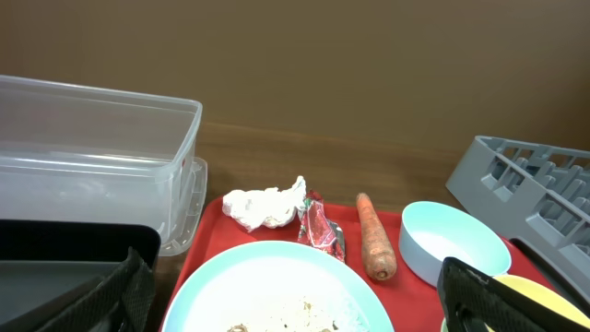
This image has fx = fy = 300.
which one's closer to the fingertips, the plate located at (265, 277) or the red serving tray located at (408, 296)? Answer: the plate
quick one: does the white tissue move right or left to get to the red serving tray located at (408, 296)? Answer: right
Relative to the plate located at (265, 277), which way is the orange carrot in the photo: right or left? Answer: right
